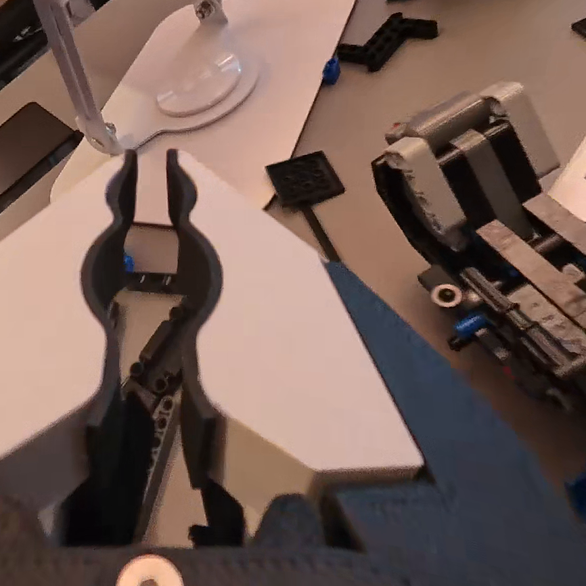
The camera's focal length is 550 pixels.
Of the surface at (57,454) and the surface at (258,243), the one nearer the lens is the surface at (57,454).
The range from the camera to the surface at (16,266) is nine centimetres.
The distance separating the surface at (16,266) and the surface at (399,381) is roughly six centimetres.
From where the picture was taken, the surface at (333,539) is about seven centimetres away.
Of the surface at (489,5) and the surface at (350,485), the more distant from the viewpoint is the surface at (489,5).
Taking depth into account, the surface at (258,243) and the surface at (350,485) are five centimetres apart.
